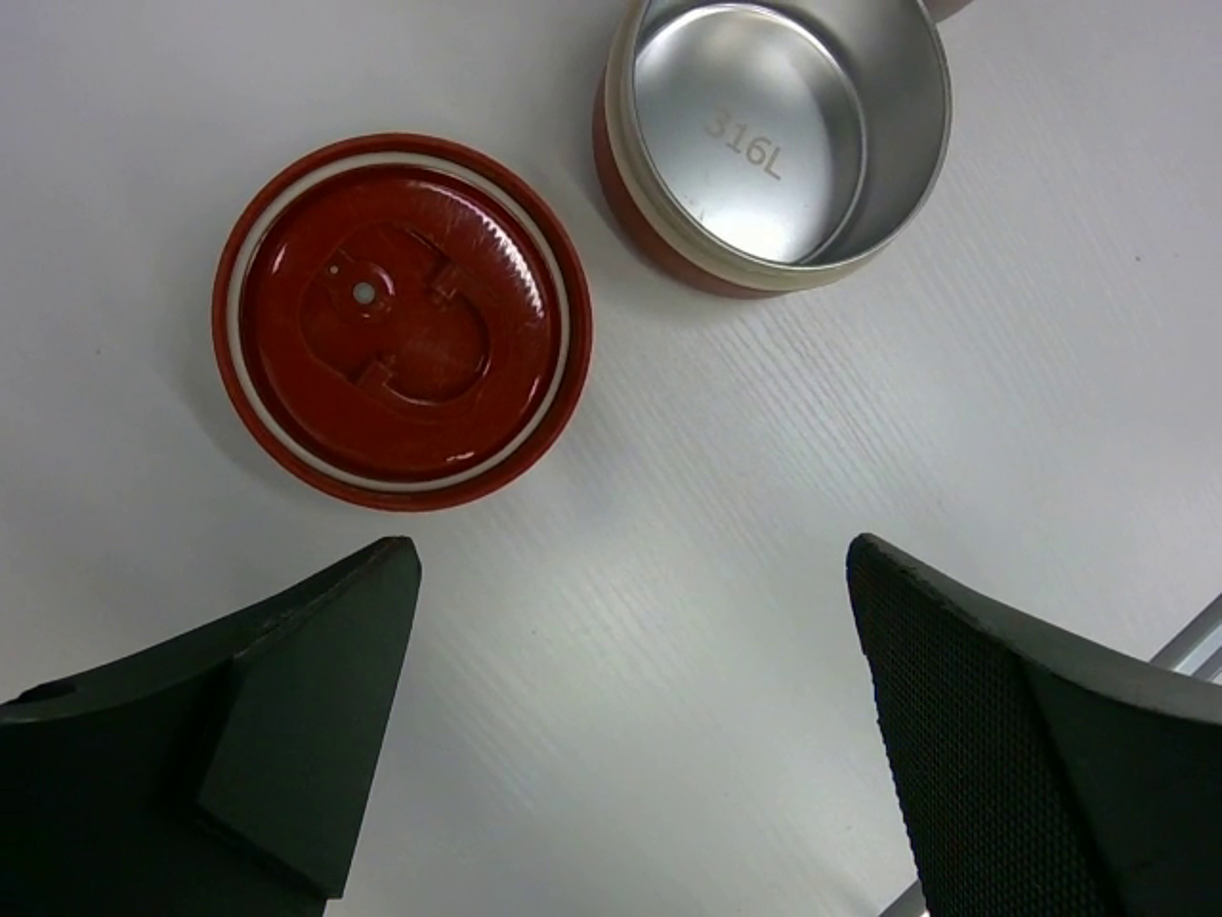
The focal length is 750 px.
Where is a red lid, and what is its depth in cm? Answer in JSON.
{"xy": [401, 297], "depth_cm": 24.1}
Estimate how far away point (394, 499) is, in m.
0.24
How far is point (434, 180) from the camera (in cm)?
23.4
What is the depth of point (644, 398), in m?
0.28
